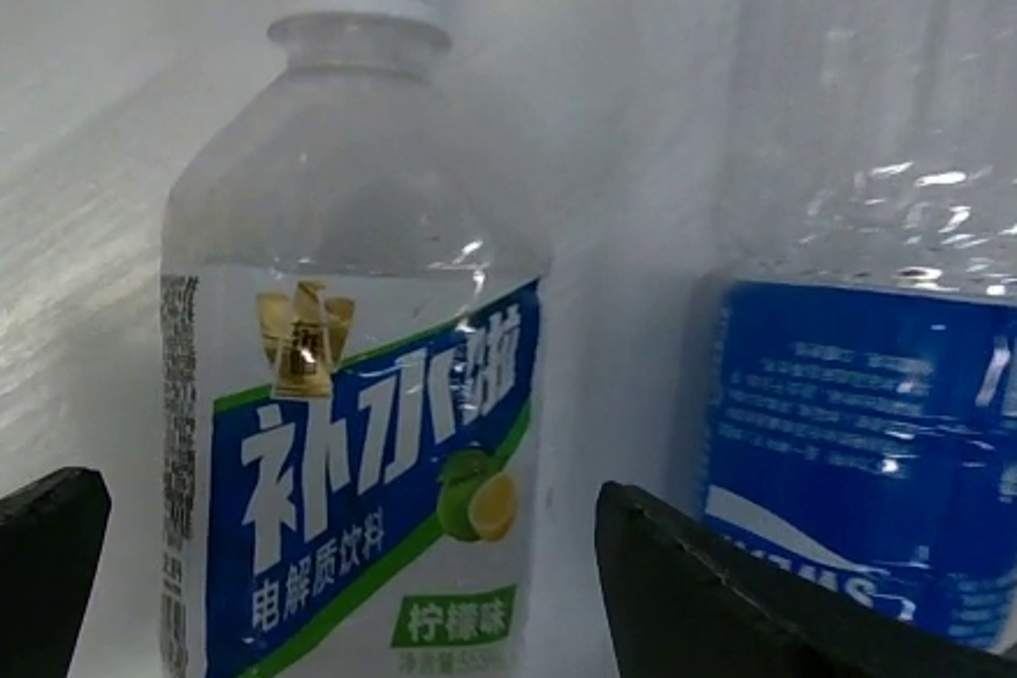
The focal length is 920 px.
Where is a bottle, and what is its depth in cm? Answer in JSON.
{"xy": [351, 296], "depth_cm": 13.6}
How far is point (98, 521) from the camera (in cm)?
15.4
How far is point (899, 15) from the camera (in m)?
0.213
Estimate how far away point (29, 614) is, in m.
0.123
